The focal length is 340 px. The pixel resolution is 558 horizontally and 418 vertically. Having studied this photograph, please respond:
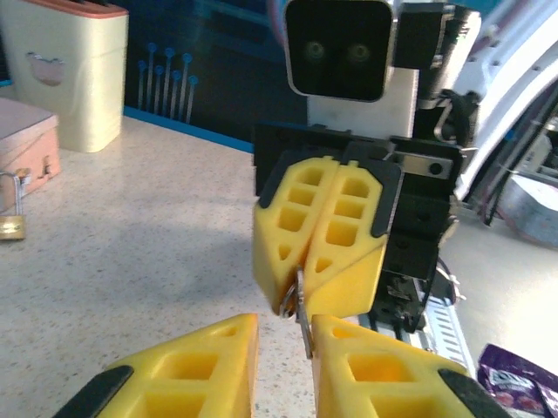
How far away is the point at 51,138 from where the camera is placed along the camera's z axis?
434mm

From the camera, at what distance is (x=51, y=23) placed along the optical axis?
0.43m

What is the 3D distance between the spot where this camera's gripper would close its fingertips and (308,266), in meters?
0.03

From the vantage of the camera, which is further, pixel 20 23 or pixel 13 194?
pixel 20 23

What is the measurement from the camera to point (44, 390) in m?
0.25

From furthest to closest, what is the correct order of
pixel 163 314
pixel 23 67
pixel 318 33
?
pixel 23 67
pixel 163 314
pixel 318 33

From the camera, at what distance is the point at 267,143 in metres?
0.17

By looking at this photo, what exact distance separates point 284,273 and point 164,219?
375 mm

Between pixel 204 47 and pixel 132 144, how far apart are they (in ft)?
0.79

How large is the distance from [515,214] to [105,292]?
762 mm

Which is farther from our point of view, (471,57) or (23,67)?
(23,67)

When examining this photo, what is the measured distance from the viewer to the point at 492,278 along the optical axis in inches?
21.02

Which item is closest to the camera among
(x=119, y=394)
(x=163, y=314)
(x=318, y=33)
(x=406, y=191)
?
(x=119, y=394)

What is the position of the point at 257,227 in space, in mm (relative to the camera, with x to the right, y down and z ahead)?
(-8, 7, 126)

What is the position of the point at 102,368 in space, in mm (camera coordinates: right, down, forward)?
(-145, 132, 276)

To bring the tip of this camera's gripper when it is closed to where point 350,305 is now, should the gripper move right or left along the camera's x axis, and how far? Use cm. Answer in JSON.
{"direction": "right", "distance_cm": 2.3}

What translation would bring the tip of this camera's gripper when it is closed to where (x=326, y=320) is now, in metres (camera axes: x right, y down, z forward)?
(0.010, -0.006, -0.009)

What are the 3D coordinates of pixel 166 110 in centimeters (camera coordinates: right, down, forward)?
(-24.5, -21.5, 73.9)

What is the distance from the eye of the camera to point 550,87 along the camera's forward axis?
24.12 inches

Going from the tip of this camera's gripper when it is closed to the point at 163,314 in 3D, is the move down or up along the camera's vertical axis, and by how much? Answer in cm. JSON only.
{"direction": "down", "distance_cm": 7.0}

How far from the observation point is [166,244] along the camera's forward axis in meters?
0.41

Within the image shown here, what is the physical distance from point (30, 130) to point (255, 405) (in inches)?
15.28

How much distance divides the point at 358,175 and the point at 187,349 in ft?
0.31

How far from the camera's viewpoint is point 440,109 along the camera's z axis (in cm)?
23.1

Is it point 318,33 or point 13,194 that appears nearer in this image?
point 318,33

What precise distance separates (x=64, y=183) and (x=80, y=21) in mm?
211

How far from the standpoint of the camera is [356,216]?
0.13 metres
